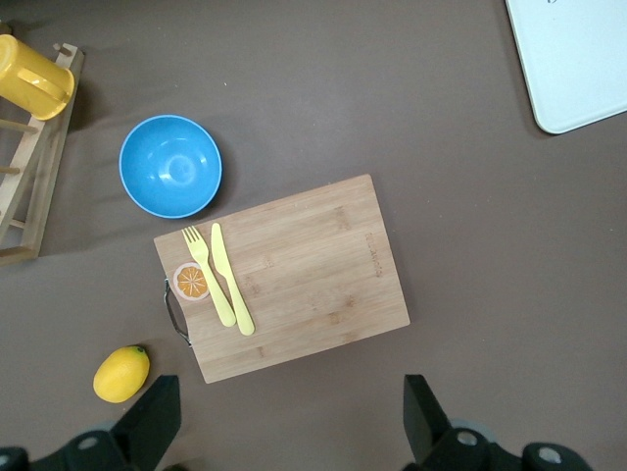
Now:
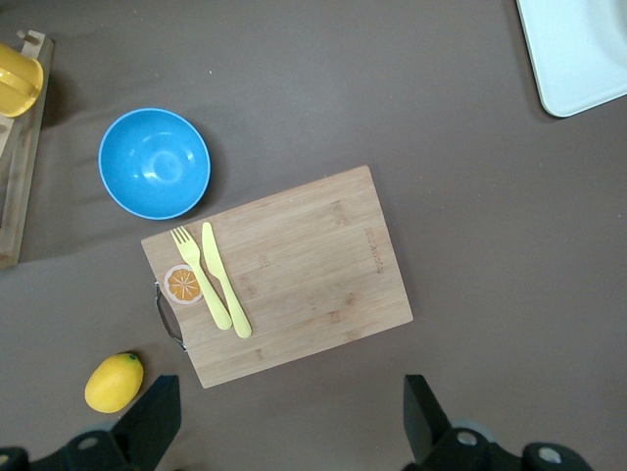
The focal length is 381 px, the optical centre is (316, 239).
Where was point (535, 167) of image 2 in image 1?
[530, 180]
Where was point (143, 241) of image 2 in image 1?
[156, 239]
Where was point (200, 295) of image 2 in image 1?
[207, 293]
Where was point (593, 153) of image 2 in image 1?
[586, 168]
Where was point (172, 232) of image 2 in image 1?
[184, 231]
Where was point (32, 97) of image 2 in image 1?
[63, 103]
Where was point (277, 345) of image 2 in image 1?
[279, 344]
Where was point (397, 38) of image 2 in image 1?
[399, 57]
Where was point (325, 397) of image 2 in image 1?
[323, 397]
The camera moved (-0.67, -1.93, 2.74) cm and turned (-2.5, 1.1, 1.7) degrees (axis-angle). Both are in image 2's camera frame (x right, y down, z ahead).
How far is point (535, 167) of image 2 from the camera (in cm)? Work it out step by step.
Same point in image 1: (530, 180)
Lens distortion: small
Without the rotation = (530, 180) rotated by (2.5, -1.1, -1.7) degrees = (520, 157)
Parallax in x = 520 - 535 = -15 px
Pixels from centre = 520 - 316 = 204 px
Depth = (focal length × move right - pixels from centre × move ahead) / parallax = (381 × (-0.67) - 204 × 2.74) / (-15) = (-255.27 - 558.96) / (-15) = -814.23 / (-15) = 54.3 cm
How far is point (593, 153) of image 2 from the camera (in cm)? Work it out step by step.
Same point in image 1: (586, 168)
Lens distortion: small
Without the rotation = (586, 168) rotated by (2.5, -1.1, -1.7) degrees = (575, 144)
Parallax in x = 575 - 593 = -18 px
Pixels from centre = 575 - 316 = 259 px
Depth = (focal length × move right - pixels from centre × move ahead) / parallax = (381 × (-0.67) - 259 × 2.74) / (-18) = (-255.27 - 709.66) / (-18) = -964.93 / (-18) = 53.6 cm
